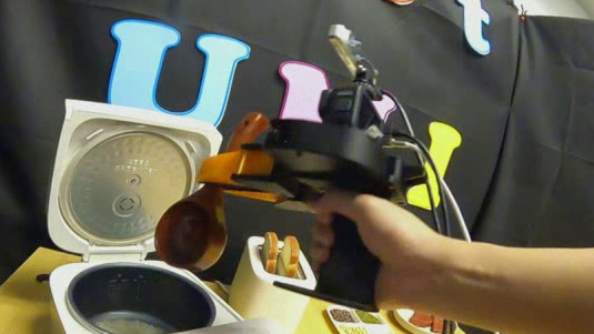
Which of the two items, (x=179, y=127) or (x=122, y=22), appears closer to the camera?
(x=179, y=127)

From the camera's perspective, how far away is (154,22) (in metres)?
0.706

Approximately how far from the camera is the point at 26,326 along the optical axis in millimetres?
386

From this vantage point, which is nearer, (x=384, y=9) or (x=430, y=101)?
(x=384, y=9)

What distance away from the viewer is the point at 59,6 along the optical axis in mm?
607

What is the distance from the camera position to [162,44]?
2.366 feet

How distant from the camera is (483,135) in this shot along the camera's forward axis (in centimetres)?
117.0

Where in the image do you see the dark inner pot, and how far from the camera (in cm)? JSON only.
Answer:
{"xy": [141, 302], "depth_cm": 48.3}

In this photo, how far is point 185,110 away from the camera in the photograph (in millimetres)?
765

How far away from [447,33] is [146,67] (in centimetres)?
95.9

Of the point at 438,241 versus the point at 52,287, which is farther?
the point at 52,287

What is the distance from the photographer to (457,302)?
0.203 meters

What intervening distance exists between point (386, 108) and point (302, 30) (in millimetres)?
328

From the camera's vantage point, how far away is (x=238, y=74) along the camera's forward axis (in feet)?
2.632

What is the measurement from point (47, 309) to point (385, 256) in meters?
0.572

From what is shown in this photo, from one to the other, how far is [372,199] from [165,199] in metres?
0.352

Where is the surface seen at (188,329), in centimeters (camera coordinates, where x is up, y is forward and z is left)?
(-27.0, 45.3, 14.5)

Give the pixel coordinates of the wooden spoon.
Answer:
[197,225]

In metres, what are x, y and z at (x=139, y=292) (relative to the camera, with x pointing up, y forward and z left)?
(-0.223, 0.480, 0.235)

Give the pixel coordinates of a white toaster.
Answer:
[273,275]
